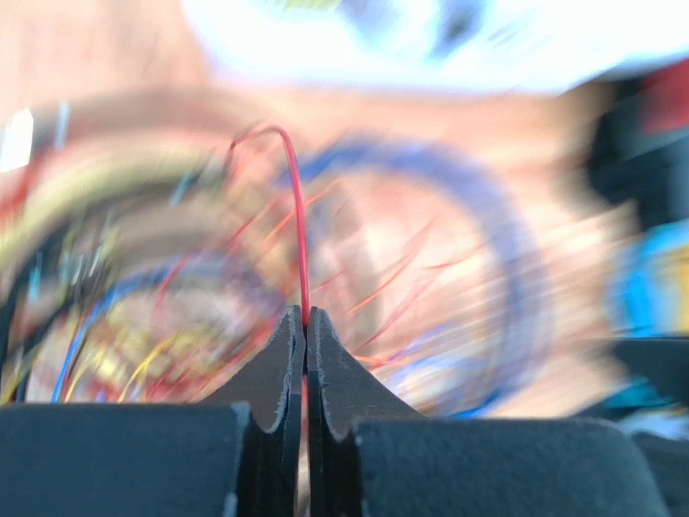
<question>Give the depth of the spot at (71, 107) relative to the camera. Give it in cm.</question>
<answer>Its depth is about 29.2 centimeters.</answer>
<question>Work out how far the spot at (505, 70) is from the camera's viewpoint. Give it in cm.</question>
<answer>I'd say 46.2 centimeters.</answer>
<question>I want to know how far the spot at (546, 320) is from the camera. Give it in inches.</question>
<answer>The camera is 19.5 inches from the spot at (546, 320).</answer>
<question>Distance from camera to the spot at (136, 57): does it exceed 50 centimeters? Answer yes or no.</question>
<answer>no</answer>
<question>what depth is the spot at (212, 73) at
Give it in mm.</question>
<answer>346 millimeters, roughly.</answer>
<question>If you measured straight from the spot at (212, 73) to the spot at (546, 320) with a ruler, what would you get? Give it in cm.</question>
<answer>Approximately 39.7 centimeters.</answer>
